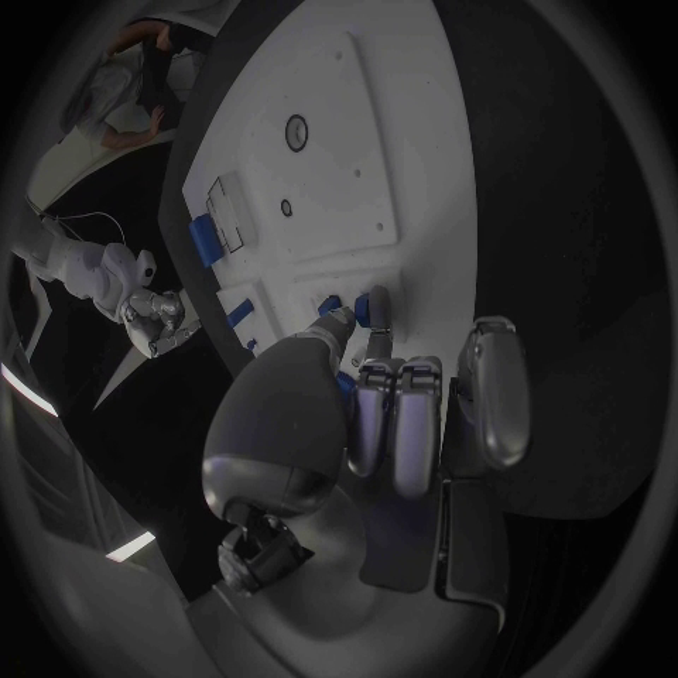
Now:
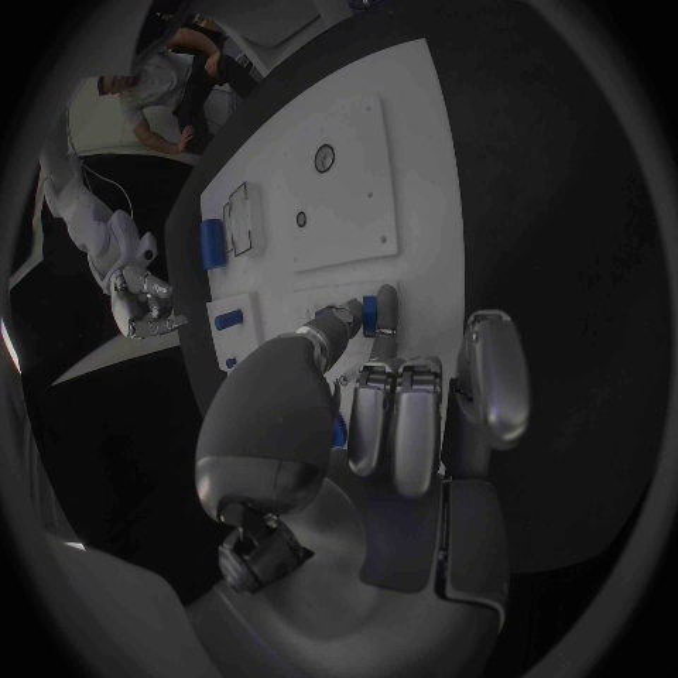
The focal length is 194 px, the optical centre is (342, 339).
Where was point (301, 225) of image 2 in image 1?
[288, 214]
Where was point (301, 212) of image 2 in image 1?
[285, 200]
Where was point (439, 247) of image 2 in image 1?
[448, 231]
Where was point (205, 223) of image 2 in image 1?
[193, 224]
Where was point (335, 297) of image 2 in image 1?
[336, 287]
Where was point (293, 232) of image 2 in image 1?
[281, 222]
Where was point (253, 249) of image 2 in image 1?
[245, 245]
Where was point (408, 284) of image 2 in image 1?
[413, 271]
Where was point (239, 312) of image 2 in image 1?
[248, 302]
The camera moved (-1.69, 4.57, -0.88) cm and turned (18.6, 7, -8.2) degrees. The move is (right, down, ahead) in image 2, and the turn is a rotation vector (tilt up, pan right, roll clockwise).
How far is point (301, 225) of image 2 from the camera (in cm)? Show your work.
In image 1: (288, 214)
Lens distortion: too large to triangulate
Depth: about 16.9 cm
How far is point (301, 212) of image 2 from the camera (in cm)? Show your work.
In image 1: (285, 200)
Lens distortion: too large to triangulate
Depth: about 16.6 cm
